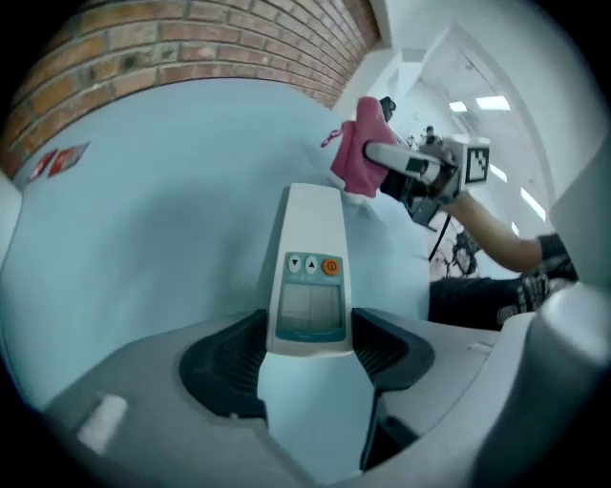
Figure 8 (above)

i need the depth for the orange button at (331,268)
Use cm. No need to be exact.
Approx. 10 cm

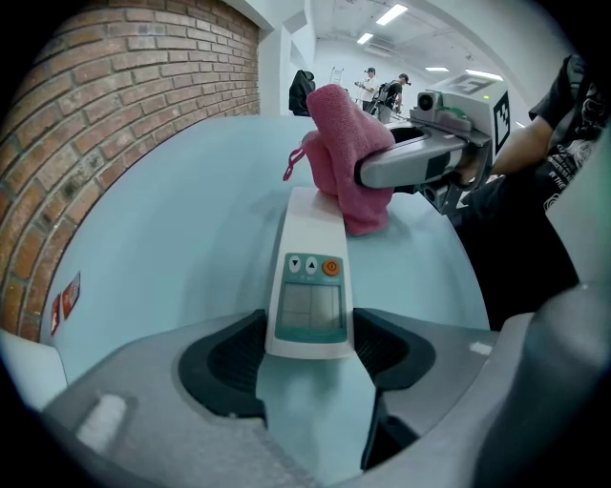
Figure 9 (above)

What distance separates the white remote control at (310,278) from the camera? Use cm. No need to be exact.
Approx. 10 cm

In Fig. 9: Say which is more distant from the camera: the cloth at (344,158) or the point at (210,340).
The cloth at (344,158)

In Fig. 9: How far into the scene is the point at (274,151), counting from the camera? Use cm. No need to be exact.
Approx. 25 cm

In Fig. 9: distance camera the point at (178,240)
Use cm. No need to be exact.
Approx. 12 cm

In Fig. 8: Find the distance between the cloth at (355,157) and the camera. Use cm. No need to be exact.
Approx. 17 cm

